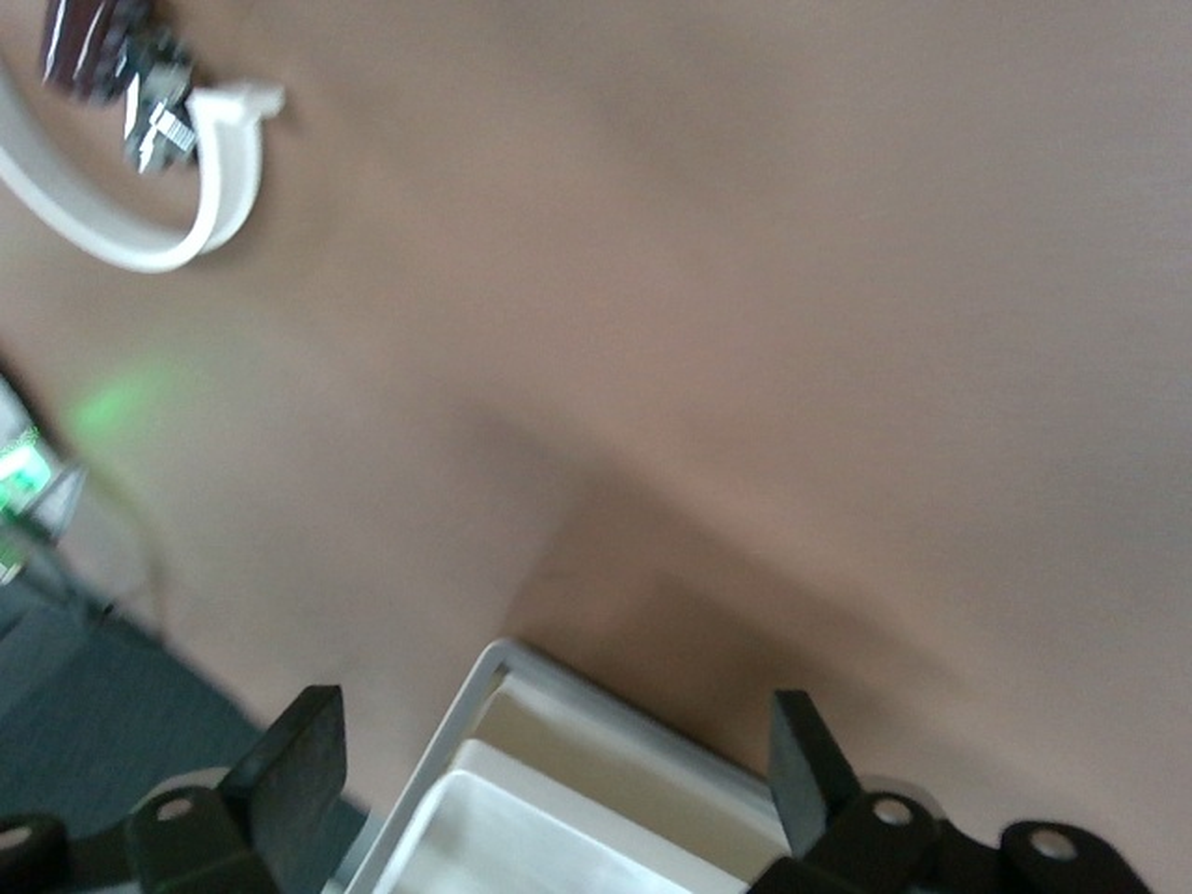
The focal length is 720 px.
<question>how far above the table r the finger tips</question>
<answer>173mm</answer>
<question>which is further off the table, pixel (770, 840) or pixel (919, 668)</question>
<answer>Pixel (770, 840)</answer>
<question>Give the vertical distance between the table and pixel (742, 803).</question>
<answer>16mm</answer>
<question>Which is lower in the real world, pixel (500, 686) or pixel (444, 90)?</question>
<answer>Pixel (444, 90)</answer>
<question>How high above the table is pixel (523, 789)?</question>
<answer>76mm</answer>
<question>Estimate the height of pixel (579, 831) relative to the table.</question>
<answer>82mm</answer>
